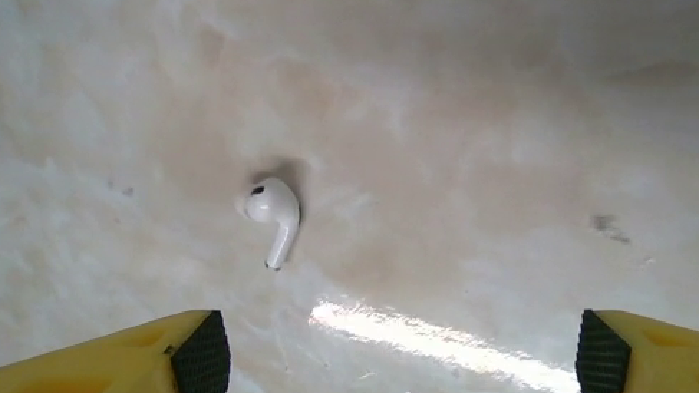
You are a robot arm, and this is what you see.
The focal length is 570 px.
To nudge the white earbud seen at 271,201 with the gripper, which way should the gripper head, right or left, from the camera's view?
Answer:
Left
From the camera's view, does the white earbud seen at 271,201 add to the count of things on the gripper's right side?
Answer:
No
